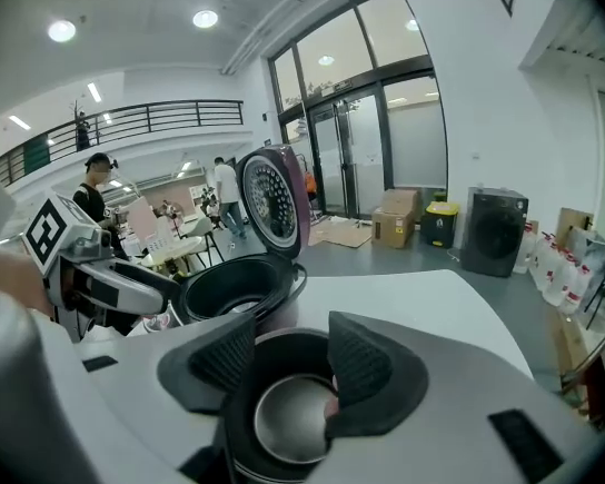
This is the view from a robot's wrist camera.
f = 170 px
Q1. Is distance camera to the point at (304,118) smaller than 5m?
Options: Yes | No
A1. Yes

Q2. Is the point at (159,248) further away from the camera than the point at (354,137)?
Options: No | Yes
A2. No

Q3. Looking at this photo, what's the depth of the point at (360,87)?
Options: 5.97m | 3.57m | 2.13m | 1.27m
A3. 2.13m

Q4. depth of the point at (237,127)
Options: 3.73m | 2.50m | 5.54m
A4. 3.73m

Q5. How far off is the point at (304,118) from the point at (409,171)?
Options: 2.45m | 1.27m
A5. 2.45m

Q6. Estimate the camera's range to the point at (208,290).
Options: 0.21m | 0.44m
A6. 0.44m

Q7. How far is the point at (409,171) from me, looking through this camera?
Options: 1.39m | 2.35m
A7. 2.35m

